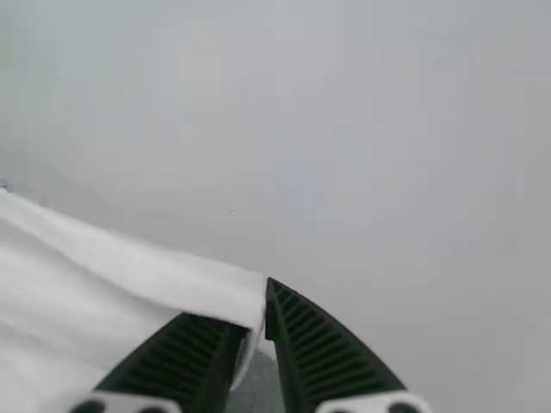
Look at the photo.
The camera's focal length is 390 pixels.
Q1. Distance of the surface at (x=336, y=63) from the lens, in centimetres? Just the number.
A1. 31.5

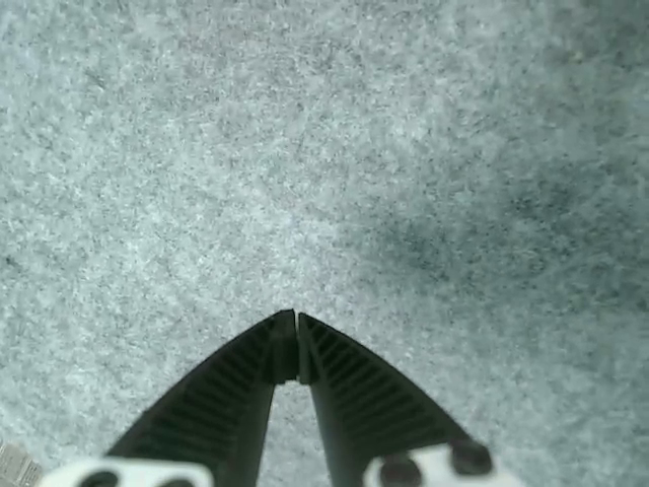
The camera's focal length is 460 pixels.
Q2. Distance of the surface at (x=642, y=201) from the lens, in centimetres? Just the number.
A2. 14.7

